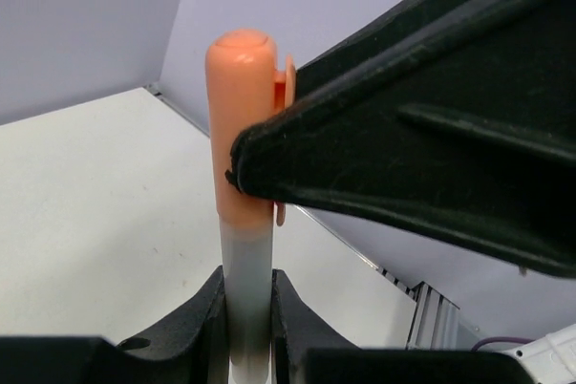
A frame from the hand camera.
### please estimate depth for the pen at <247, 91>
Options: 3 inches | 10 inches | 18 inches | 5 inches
3 inches

